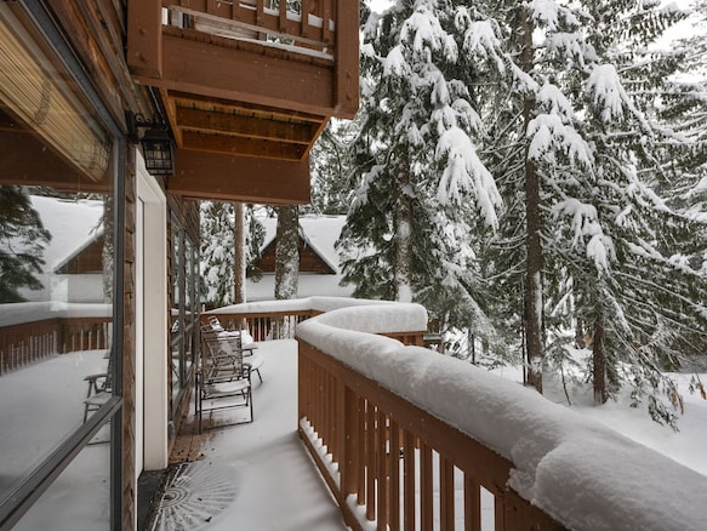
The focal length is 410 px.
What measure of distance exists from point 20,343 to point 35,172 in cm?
50

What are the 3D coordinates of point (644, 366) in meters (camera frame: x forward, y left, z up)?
(9.07, -6.38, -2.23)

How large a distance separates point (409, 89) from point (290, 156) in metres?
5.34

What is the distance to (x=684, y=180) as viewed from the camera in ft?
42.0

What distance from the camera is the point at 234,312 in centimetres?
896

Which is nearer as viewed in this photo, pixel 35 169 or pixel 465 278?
pixel 35 169

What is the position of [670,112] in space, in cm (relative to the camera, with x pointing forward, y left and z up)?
(862, -649, 314)

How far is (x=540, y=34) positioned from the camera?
878cm

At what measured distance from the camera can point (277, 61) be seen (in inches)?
97.2

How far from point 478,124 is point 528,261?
3.15 metres

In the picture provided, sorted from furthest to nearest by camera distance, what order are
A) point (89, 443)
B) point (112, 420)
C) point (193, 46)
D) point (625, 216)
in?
1. point (625, 216)
2. point (193, 46)
3. point (112, 420)
4. point (89, 443)

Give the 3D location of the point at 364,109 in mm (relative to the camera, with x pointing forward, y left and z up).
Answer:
(8952, -233, 3331)

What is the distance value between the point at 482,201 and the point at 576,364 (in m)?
5.21

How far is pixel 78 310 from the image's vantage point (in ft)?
5.10

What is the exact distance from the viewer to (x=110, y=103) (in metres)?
1.80

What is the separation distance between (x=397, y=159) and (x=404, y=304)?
190 inches

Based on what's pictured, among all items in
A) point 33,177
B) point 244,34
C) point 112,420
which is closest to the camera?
point 33,177

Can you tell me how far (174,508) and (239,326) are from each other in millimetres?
6363

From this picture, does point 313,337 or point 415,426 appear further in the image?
point 313,337

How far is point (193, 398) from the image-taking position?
19.1 feet

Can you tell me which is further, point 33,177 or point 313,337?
point 313,337

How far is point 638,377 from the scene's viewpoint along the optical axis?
894cm

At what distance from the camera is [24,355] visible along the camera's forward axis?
3.75 ft
